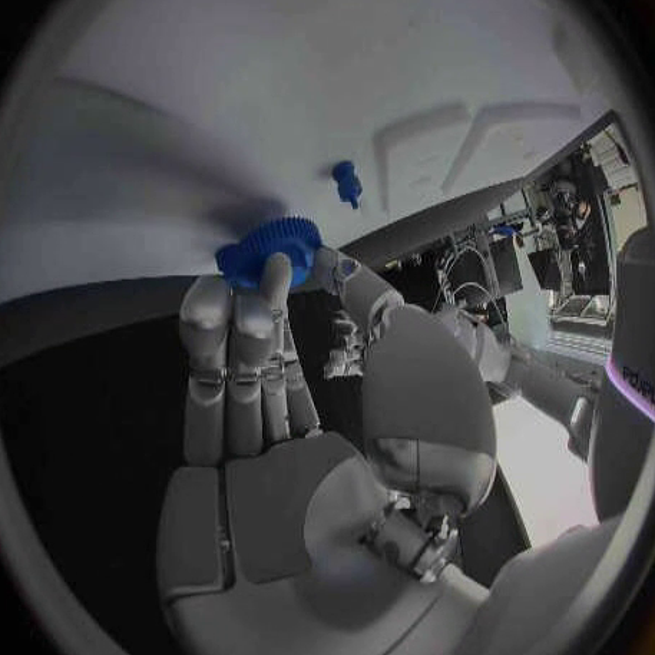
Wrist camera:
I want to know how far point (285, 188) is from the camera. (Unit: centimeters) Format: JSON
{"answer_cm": 9.6}
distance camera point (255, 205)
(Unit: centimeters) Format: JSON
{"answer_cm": 9.9}
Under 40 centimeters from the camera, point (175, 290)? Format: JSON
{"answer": true}
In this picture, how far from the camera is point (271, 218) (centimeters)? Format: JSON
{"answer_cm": 12.3}
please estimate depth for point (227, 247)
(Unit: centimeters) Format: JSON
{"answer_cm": 12.6}
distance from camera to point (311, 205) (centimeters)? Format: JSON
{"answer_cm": 12.8}
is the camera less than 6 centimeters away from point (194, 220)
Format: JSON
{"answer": false}
